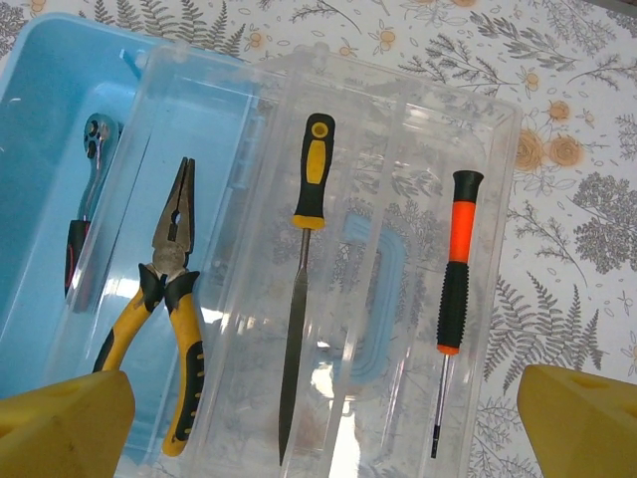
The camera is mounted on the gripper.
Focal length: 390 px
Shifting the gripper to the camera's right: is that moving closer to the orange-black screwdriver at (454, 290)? yes
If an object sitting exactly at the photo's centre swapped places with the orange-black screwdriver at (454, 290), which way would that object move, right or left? right
